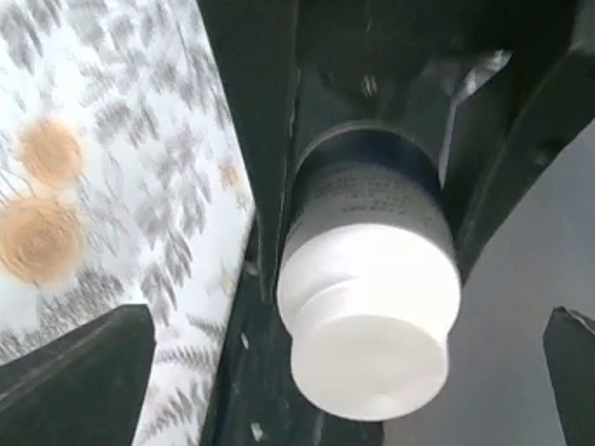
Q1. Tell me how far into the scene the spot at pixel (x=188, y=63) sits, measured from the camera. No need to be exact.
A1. 0.39 m

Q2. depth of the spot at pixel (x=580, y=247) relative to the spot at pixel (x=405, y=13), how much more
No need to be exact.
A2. 0.43 m

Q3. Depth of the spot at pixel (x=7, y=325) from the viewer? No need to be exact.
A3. 0.32 m

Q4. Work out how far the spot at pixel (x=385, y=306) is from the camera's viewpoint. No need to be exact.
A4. 0.16 m

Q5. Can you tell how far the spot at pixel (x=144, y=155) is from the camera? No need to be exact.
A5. 0.37 m

